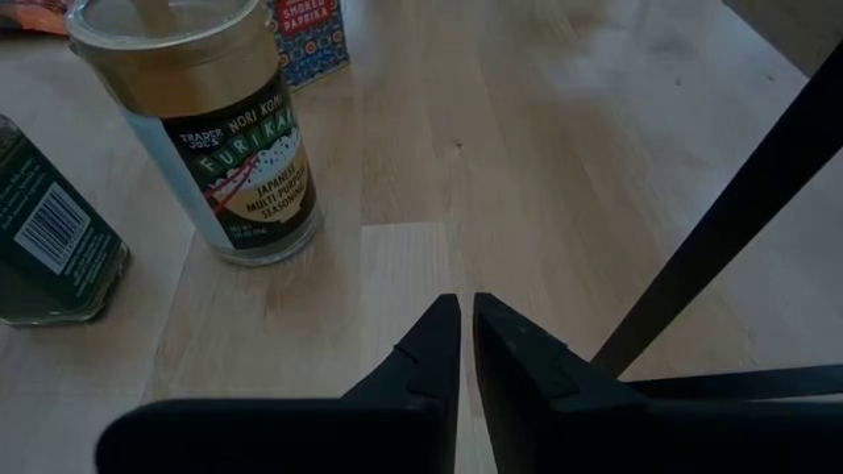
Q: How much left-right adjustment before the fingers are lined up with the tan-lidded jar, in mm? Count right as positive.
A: -85
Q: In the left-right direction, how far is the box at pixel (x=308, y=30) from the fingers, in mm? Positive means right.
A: -89
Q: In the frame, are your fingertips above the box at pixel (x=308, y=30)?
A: no
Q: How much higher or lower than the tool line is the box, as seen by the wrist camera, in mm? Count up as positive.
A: +86
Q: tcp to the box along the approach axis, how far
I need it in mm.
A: 222
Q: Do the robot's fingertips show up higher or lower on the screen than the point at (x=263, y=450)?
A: higher
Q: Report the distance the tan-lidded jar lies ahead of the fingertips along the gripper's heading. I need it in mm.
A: 45
